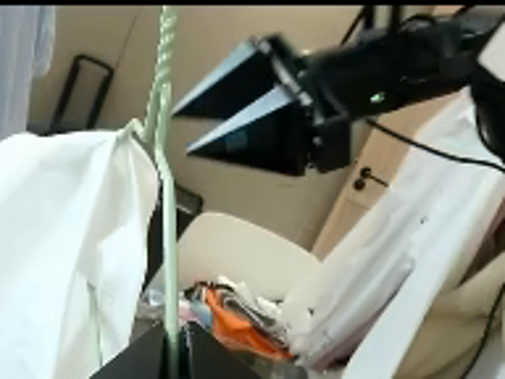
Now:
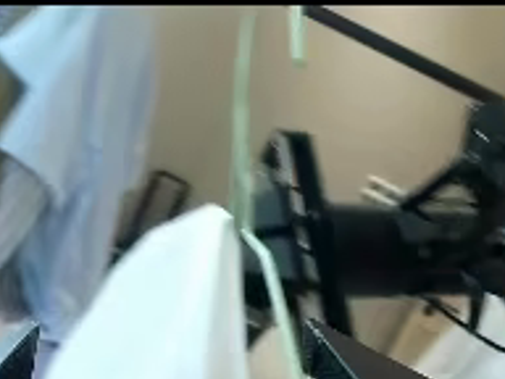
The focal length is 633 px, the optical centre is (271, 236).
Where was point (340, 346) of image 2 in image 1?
on the gripper
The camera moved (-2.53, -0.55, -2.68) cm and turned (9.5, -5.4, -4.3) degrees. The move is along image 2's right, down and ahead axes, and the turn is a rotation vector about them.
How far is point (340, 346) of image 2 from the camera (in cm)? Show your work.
Match in image 1: it moves with the camera, so can't triangulate
Depth by eye ≈ 14.6 cm
